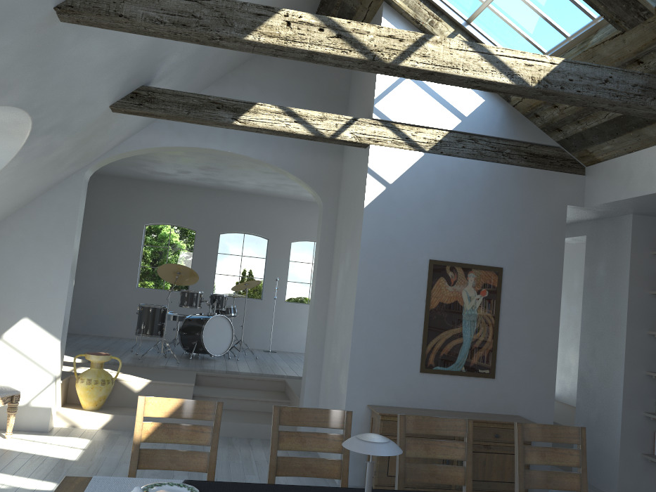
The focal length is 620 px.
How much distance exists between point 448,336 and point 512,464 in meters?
1.23

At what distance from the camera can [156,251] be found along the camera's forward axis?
11718 mm

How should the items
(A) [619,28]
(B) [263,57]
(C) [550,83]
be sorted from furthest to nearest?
(B) [263,57]
(A) [619,28]
(C) [550,83]

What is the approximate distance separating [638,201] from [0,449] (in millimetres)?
6121

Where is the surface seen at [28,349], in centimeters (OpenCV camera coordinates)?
(-304, 105, 633)

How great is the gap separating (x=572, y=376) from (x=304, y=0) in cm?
619

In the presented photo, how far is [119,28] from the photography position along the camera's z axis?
365 cm

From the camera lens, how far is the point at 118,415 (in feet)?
22.0

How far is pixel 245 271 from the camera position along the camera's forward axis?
39.4 feet

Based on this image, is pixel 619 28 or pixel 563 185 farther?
pixel 563 185

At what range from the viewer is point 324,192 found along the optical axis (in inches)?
275

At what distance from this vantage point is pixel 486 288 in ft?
19.4

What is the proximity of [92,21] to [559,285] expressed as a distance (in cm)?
469

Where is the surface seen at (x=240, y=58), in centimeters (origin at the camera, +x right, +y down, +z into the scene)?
(-94, -201, 665)

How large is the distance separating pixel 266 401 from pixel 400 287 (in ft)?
9.37

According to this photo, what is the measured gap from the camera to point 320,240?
22.8 ft

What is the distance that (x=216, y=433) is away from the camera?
11.3 ft

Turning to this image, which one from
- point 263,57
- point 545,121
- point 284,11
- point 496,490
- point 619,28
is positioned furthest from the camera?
point 263,57

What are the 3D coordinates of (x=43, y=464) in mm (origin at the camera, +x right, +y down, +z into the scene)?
(-2399, 1844, 5262)

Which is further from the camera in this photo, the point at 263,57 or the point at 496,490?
the point at 263,57

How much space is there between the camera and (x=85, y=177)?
659cm

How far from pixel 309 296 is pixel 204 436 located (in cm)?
875

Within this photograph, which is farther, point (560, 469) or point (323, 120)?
point (560, 469)
